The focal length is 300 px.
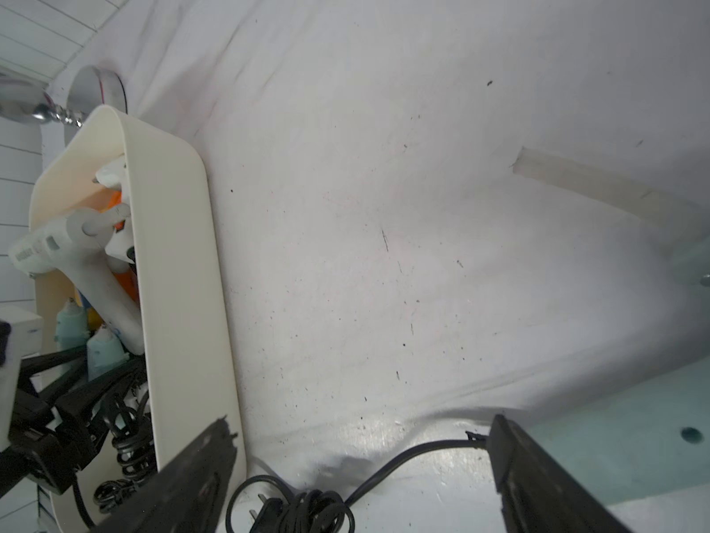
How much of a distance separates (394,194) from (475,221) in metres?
0.06

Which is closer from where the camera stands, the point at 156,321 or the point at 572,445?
the point at 572,445

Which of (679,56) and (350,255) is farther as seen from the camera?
(350,255)

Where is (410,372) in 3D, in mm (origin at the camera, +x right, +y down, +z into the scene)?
(37, 65, 196)

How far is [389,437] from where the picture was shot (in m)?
0.20

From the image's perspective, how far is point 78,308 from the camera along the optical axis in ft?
0.97

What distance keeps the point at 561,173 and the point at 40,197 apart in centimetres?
52.3

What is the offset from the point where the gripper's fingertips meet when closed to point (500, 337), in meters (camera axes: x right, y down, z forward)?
(0.080, -0.013, 0.072)

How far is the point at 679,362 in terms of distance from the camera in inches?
5.09

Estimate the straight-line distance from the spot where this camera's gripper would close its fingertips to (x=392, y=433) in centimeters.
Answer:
12.4

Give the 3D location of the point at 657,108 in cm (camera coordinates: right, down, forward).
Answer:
(13.9, -6.8, 13.2)

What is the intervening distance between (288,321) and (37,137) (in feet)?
2.46

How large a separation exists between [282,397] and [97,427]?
147 mm

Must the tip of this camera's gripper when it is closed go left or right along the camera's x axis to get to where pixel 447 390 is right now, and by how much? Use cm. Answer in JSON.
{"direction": "right", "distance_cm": 5.4}

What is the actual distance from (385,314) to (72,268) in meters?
0.28

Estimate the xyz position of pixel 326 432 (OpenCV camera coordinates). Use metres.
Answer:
(-0.022, 0.120, 0.232)

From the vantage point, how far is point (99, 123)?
280 mm

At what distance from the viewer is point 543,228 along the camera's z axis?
0.511ft

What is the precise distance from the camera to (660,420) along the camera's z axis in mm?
114

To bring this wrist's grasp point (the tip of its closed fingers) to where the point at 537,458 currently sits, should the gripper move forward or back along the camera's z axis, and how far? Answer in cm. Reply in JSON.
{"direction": "back", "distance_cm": 1.9}

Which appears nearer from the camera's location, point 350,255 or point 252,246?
point 350,255

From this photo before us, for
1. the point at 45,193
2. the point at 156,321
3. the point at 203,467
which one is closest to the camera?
the point at 203,467

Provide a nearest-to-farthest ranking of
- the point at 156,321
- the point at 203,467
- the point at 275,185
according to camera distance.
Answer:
the point at 203,467 → the point at 156,321 → the point at 275,185

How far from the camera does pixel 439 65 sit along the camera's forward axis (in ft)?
0.61

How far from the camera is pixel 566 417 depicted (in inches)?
5.43

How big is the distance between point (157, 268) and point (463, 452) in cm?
24.3

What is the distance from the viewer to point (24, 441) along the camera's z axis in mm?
219
